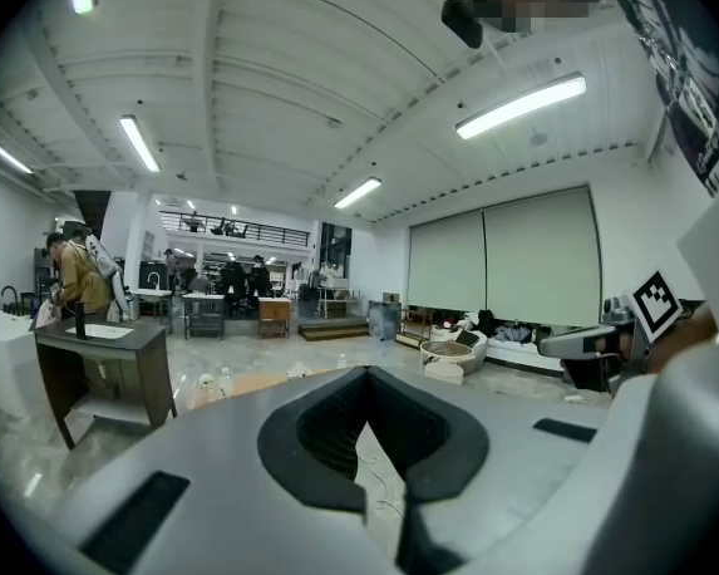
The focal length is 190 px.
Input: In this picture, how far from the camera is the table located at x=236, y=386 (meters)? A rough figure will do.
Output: 1.0 m.
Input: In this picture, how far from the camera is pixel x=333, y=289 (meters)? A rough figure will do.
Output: 4.9 m.
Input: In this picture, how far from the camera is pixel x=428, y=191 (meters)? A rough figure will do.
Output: 3.2 m.
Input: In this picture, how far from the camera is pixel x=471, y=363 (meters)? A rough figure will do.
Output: 2.2 m.
